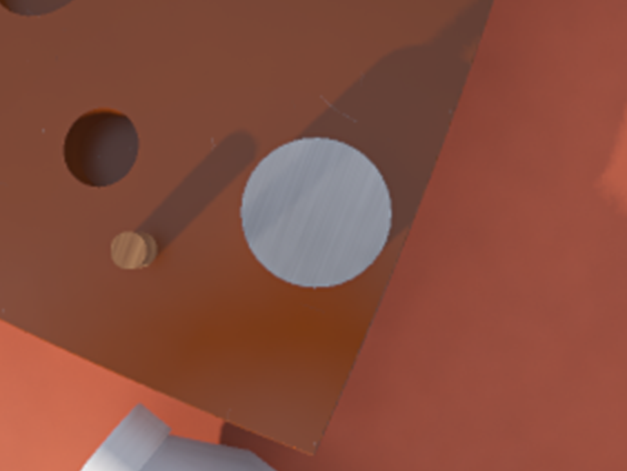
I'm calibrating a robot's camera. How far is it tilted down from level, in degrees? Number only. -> 90
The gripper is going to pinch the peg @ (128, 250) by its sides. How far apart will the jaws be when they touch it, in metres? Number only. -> 0.009
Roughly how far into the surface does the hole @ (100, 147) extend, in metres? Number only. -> 0.013
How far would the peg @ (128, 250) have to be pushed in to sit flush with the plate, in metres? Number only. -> 0.011
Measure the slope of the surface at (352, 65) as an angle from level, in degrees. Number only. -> 0
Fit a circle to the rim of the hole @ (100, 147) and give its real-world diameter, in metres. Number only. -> 0.022
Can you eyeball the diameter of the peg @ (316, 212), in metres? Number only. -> 0.036
